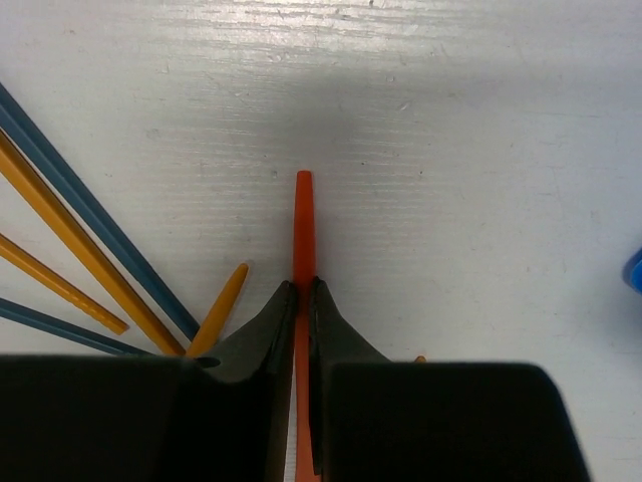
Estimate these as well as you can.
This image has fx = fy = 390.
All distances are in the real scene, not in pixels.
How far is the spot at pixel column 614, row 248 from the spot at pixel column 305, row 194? 11.7 centimetres
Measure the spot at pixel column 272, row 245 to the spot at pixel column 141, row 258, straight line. 4.8 centimetres
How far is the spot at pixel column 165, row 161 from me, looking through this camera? 13.1 centimetres
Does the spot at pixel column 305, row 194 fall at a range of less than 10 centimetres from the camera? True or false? False
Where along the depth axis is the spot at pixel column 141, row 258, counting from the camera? 14.3 centimetres
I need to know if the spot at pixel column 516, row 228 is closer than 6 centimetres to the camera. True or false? False
